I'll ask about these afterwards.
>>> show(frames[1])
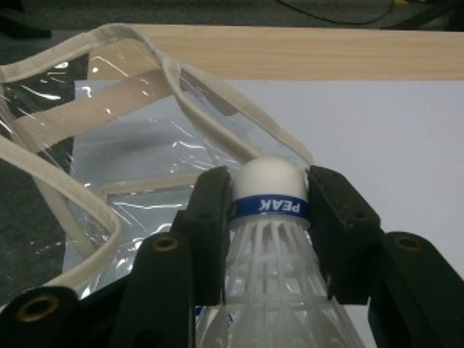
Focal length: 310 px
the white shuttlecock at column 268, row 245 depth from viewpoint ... 0.084 meters
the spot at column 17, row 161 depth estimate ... 0.161 meters
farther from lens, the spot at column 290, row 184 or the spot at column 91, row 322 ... the spot at column 290, row 184
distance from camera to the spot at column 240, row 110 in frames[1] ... 0.200 meters
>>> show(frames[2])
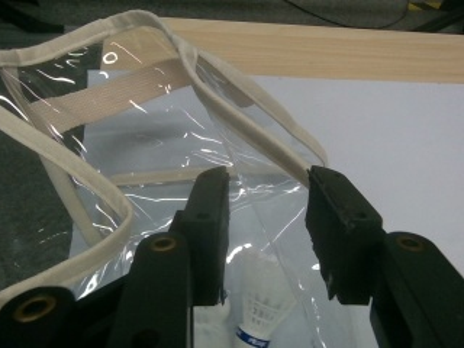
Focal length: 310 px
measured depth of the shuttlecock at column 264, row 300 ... 0.246 meters
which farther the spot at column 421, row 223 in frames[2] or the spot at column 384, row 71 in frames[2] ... the spot at column 384, row 71 in frames[2]
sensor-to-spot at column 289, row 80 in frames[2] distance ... 0.346 meters
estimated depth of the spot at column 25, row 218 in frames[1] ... 0.862 meters
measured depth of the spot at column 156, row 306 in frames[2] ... 0.052 meters
